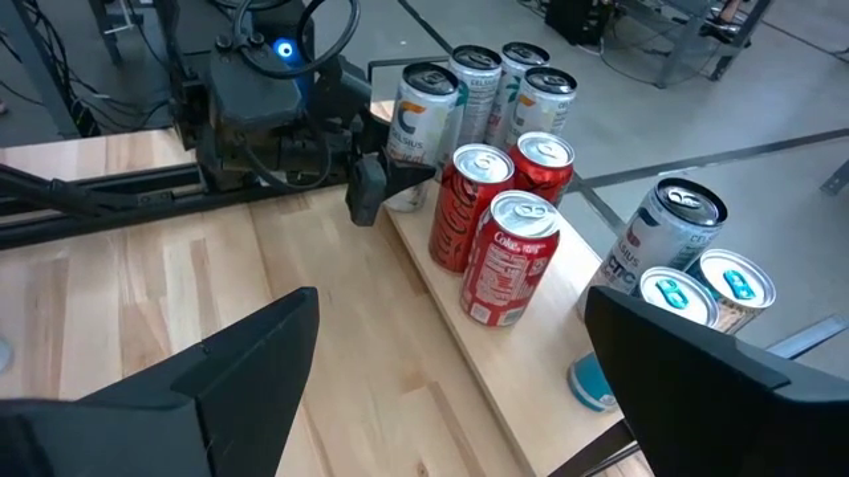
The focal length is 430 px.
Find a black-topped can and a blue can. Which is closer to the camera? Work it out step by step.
Black-topped can: at (549, 85), depth ≈ 43.1 cm
Blue can: at (588, 383), depth ≈ 35.0 cm
Comparison: 35.0 < 43.1
Closer to the camera: blue can
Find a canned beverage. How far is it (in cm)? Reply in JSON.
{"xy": [735, 280], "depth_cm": 30.2}
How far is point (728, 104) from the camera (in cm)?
281.8
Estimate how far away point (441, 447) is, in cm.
37.0
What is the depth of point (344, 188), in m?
0.584
